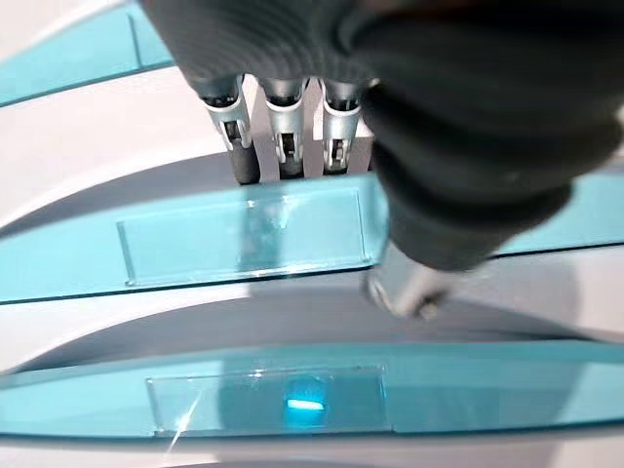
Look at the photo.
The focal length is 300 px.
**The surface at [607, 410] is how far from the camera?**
8.3 cm

